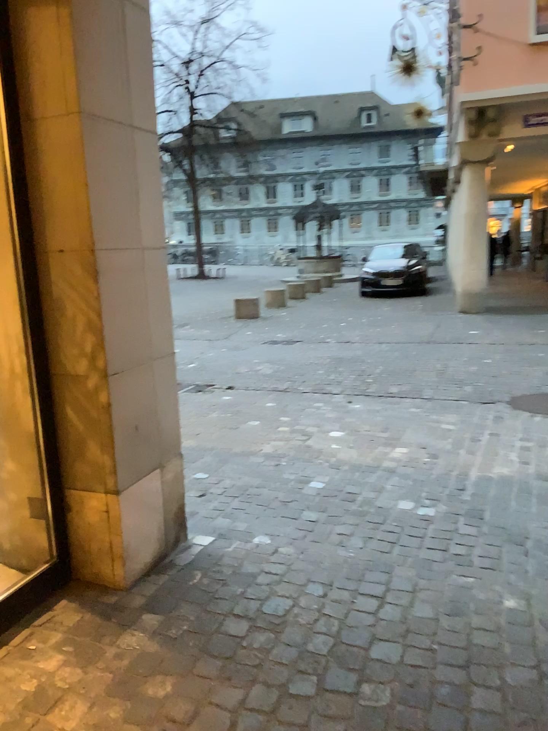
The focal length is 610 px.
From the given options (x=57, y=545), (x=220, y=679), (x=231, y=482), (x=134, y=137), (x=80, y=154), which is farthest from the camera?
(x=231, y=482)

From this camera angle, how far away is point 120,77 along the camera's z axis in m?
2.18

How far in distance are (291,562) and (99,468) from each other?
0.88 m

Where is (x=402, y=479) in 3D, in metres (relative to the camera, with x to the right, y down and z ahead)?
(0.74, 0.70, 3.45)

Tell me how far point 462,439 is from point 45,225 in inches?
121

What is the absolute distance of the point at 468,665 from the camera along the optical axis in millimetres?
1847

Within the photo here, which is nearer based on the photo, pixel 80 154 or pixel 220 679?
pixel 220 679

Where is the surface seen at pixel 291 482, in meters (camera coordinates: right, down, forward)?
(0.10, 0.71, 3.46)

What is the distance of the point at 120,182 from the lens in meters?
2.22

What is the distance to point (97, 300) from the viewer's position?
2158 mm

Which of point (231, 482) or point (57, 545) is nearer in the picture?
point (57, 545)

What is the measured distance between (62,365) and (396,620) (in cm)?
149

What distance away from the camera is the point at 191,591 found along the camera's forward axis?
2.30 metres

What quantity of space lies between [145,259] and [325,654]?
1.53 metres

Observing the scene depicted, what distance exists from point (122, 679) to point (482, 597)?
130 centimetres

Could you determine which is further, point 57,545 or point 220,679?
point 57,545

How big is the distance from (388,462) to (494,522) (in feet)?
3.04

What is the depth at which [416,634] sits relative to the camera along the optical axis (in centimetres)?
201

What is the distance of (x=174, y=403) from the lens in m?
2.67

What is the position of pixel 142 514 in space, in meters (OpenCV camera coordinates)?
(-0.52, 0.63, 2.43)

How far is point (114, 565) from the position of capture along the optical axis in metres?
2.30

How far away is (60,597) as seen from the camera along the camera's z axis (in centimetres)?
229

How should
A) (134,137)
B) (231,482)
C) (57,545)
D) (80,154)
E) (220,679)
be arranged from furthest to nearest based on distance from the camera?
(231,482) > (57,545) > (134,137) > (80,154) > (220,679)
